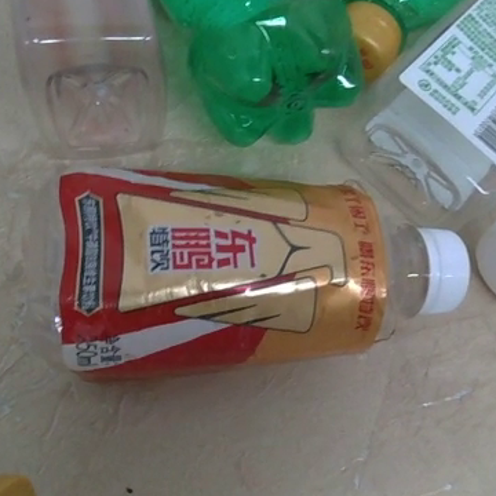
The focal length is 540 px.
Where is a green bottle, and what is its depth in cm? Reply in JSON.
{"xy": [272, 54], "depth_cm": 17.3}
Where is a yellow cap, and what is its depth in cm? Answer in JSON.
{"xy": [379, 33], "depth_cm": 21.3}
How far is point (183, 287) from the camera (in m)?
0.138
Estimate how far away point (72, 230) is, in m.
0.134
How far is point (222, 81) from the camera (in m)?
0.178
